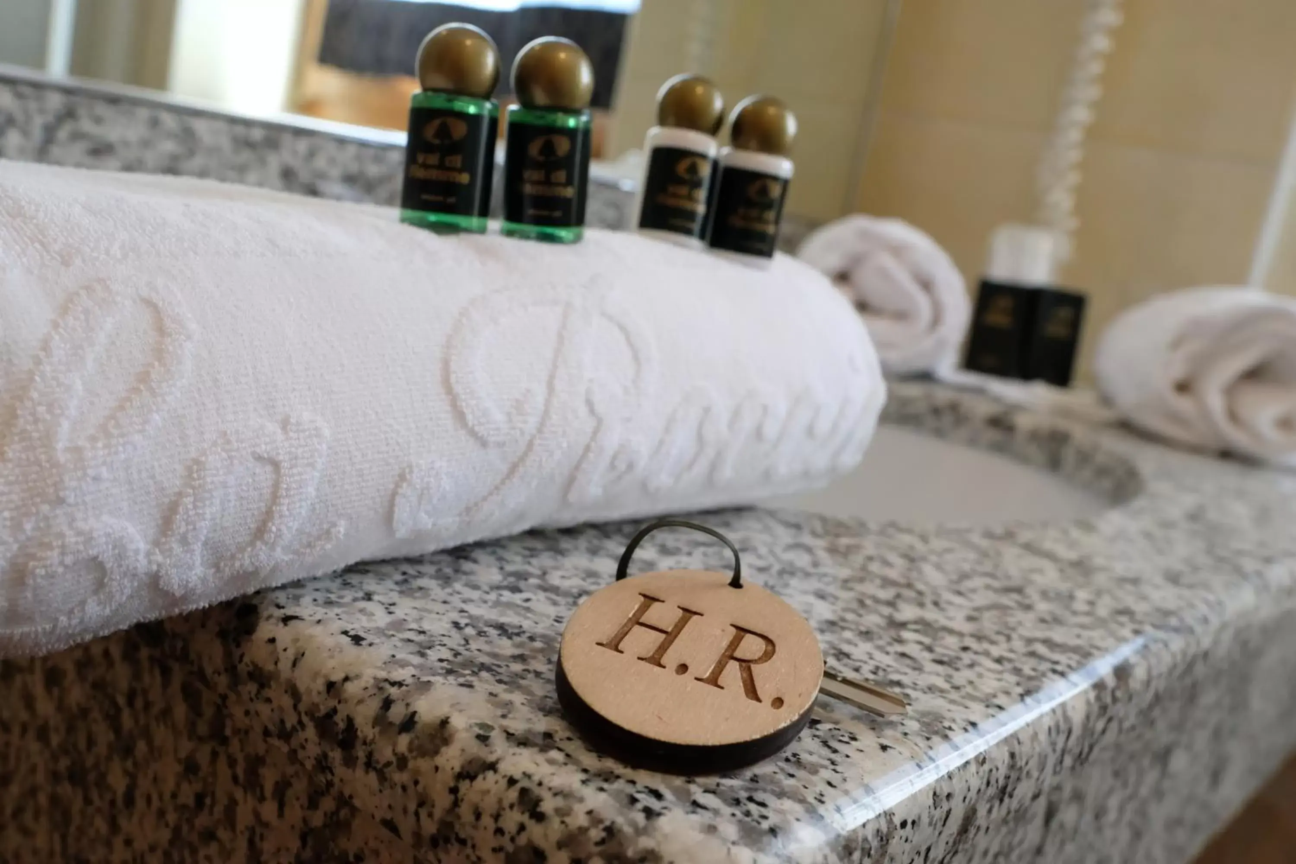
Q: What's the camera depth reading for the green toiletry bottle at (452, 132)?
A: About 52 cm.
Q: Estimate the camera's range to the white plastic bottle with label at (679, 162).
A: About 60 cm.
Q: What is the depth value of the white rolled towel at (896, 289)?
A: About 95 cm.
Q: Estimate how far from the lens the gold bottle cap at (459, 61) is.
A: About 51 cm.
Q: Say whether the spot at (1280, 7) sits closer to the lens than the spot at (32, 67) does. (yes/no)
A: No.
